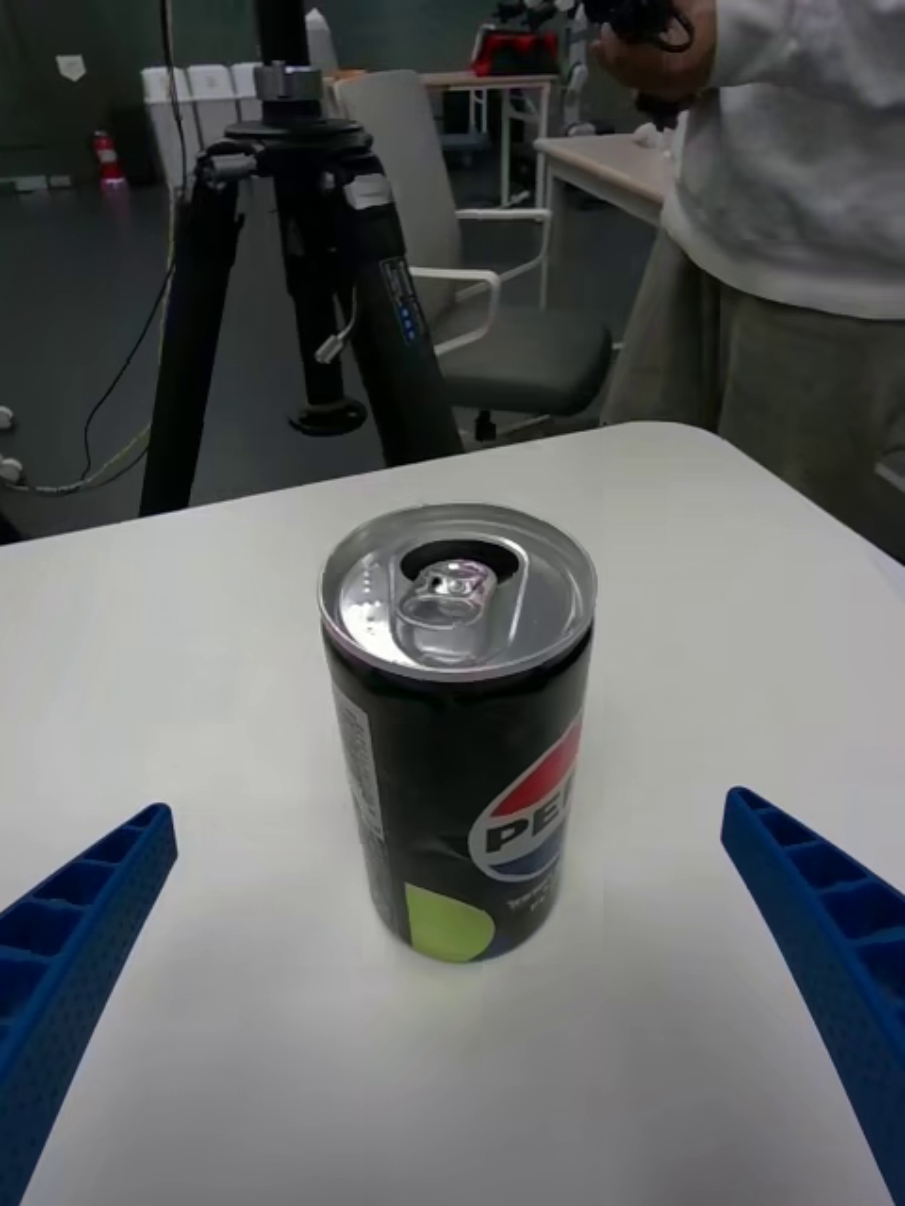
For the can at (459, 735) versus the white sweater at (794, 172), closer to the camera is the can.
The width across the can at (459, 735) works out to 48 mm.
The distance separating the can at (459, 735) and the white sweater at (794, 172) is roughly 821 mm.
